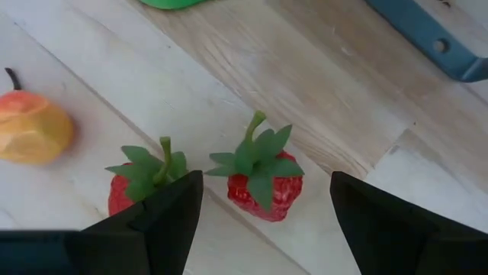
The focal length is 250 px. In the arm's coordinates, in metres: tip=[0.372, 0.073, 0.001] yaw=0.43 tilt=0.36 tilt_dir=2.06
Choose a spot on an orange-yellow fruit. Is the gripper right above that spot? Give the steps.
Orange-yellow fruit: at (32, 128)
Where the gripper would land: (268, 180)
Offset right in the image ~ -0.097 m
Offset up in the image ~ 0.022 m
Image right, in the arm's axes = (cos(yaw), sin(yaw)) = (cos(0.43), sin(0.43)) = (0.909, 0.417)
Image up, in the arm's axes = (-sin(yaw), cos(yaw)) = (-0.417, 0.909)
Move = offset right * image right + offset up * image up = -0.097 * (0.909, 0.417) + 0.022 * (-0.417, 0.909) = (-0.097, -0.020) m
Target = tip + move = (0.372, 0.073) + (-0.097, -0.020) = (0.275, 0.053) m
Length of the move = sqrt((-0.097)**2 + (-0.020)**2) = 0.099 m
Lined up (within 0.02 m)? 0.099 >= 0.02, so no
